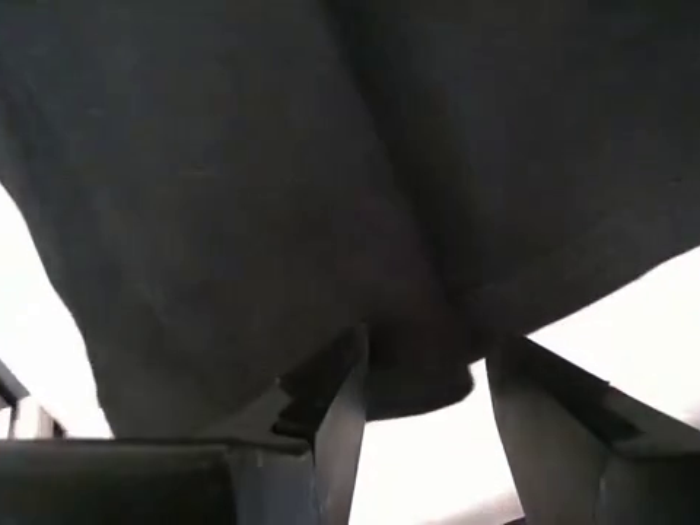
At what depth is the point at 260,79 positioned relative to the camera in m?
0.11

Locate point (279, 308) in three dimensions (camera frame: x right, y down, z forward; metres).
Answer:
(-0.020, 0.013, 0.135)

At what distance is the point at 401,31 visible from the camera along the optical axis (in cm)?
10.5

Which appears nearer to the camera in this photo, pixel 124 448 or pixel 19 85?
pixel 124 448

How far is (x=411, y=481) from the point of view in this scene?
0.485 ft

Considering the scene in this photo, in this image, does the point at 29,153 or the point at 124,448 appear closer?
the point at 124,448

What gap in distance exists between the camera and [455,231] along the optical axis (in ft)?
0.39

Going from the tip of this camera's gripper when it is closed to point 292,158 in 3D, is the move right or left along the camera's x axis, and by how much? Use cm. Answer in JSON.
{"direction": "left", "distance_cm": 3.2}

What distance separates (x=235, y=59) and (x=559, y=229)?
0.290 feet

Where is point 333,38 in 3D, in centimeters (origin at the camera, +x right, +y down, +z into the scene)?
(-0.4, -5.1, 10.7)

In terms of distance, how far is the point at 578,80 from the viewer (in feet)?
0.34

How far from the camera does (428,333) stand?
0.426 ft

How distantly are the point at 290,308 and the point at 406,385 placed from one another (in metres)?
0.04

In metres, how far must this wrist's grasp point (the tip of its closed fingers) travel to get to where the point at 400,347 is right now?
0.03

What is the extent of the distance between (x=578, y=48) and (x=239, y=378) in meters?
0.13

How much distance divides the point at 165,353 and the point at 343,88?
0.10 metres

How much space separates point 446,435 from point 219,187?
97 millimetres

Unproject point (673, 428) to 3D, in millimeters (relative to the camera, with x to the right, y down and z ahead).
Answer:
(42, 22, 58)

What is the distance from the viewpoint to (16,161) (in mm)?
132

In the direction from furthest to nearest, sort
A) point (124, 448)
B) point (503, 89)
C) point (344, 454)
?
1. point (503, 89)
2. point (344, 454)
3. point (124, 448)

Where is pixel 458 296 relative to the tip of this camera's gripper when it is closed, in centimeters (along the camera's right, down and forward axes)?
(1.2, -1.0, 1.8)

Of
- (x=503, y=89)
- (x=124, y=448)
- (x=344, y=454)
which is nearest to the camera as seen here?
(x=124, y=448)

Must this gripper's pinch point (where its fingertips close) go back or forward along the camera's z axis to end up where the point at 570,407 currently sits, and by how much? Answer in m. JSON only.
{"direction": "back", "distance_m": 0.043}

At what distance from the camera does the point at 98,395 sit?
15.8 centimetres

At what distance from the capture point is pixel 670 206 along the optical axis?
109 millimetres

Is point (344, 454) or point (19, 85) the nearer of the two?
point (344, 454)

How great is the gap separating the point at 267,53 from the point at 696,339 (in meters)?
0.13
